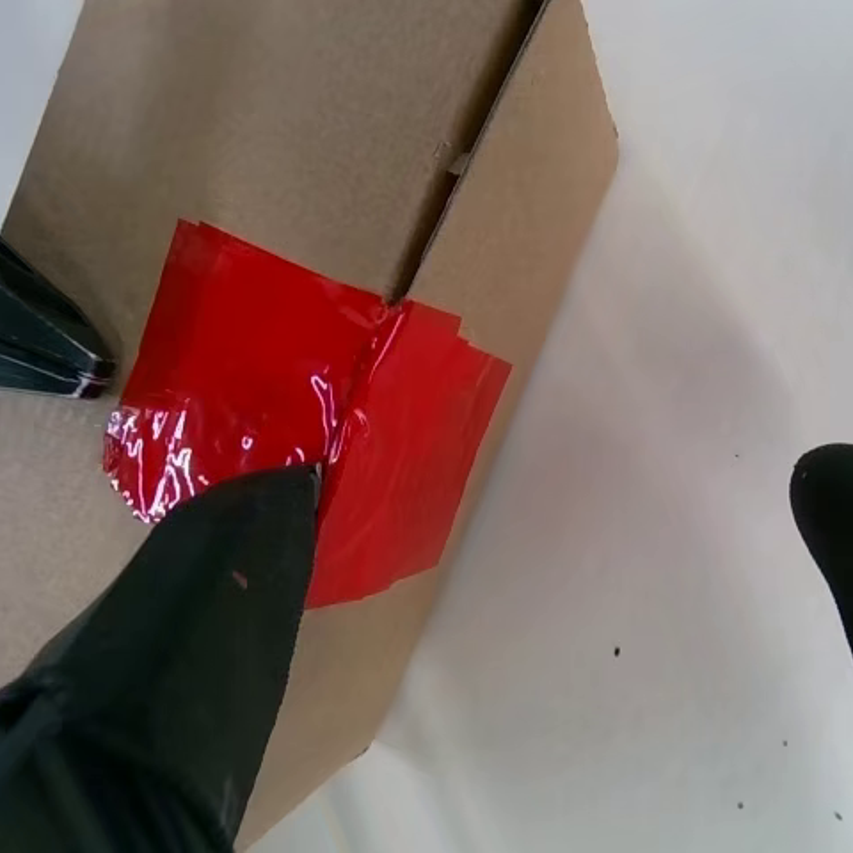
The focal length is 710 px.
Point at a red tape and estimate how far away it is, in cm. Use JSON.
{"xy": [271, 365], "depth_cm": 10.3}
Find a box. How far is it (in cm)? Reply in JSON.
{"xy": [416, 150], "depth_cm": 10.0}
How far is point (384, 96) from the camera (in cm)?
10.2
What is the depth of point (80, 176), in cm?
12.0
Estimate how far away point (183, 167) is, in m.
0.113
